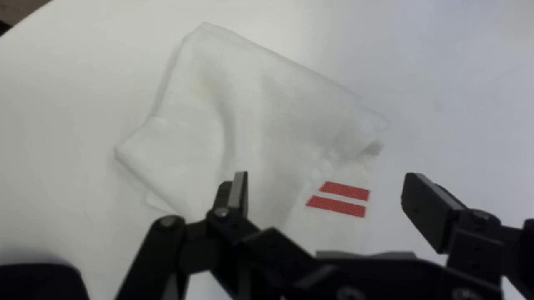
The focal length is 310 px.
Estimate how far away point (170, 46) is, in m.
0.28
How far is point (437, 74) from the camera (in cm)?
25.7
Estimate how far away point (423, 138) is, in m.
0.26
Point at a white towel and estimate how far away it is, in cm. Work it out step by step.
Position in the image: (253, 116)
Edges: (164, 91), (317, 187)
Span in pixels = sqrt((317 - 164)^2 + (187 - 91)^2) = 181 px
Physical span ≈ 16.0 cm
Depth = focal length * physical span / span in pixels = 310 * 16.0 / 181 = 27.4 cm
